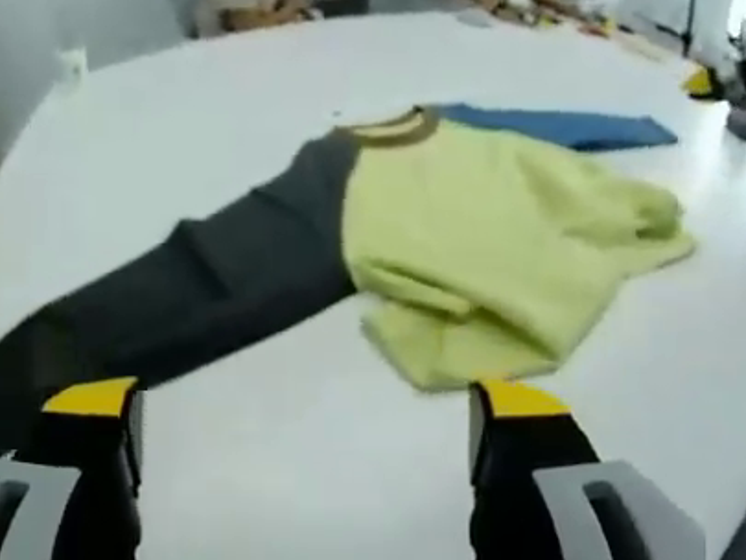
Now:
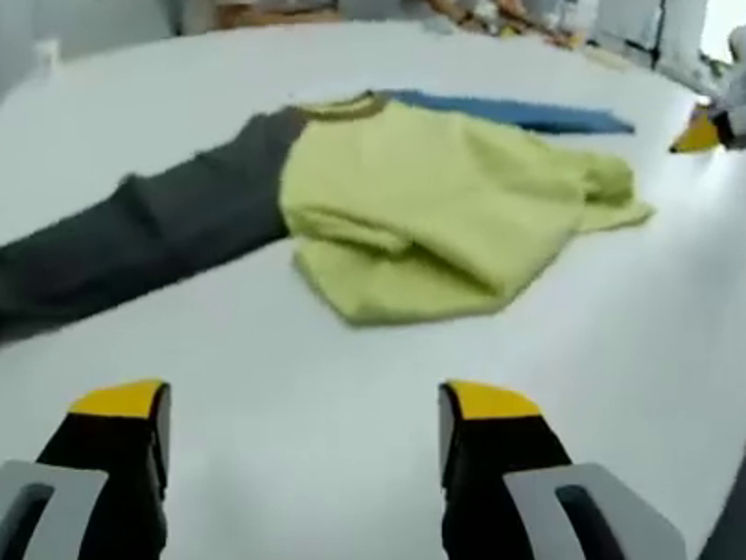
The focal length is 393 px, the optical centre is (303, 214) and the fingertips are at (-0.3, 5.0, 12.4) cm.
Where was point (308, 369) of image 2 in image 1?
[379, 433]
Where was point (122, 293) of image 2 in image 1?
[192, 359]
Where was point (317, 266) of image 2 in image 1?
[385, 326]
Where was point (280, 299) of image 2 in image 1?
[350, 362]
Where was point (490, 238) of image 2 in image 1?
[547, 286]
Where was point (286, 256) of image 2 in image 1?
[354, 316]
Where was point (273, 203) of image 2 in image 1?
[336, 250]
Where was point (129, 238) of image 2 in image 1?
[191, 292]
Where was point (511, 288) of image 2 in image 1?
[568, 343]
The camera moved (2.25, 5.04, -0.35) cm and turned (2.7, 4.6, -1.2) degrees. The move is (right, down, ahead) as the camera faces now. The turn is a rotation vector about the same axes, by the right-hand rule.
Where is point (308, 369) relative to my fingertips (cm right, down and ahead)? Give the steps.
Same point in image 1: (379, 433)
Lens distortion: too large to triangulate
Estimated depth ≈ 18.4 cm
Right of the camera ≈ 0.3 cm
Down from the camera ≈ 7.7 cm
From the fingertips = (right, down, depth) - fingertips = (0.3, 7.7, 18.4) - (-0.3, 5.0, 12.4) = (0.6, 2.7, 6.0) cm
Would the fingertips close on that exact spot? no
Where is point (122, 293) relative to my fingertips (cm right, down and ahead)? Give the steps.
Same point in image 1: (192, 359)
Lens distortion: noticeable, but triangulation still works here
Corrected for the turn = (192, 359) rotated by (-2.7, -4.6, 1.2) degrees = (151, 382)
Disparity in y = 382 - 293 = 89 px
Pixels from centre = 382 - 214 = 168 px
Depth = (focal length * move down - pixels from centre * move ahead) / disparity = (393 * 5.04 - 168 * (-0.35)) / 89 = (1980.72 - (-58.8)) / 89 = 2039.52 / 89 = 22.9 cm
Right of the camera ≈ -11.6 cm
Down from the camera ≈ 5.1 cm
From the fingertips = (right, down, depth) - fingertips = (-11.6, 5.1, 22.9) - (-0.3, 5.0, 12.4) = (-11.3, 0.1, 10.5) cm
Would the fingertips close on that exact spot? no
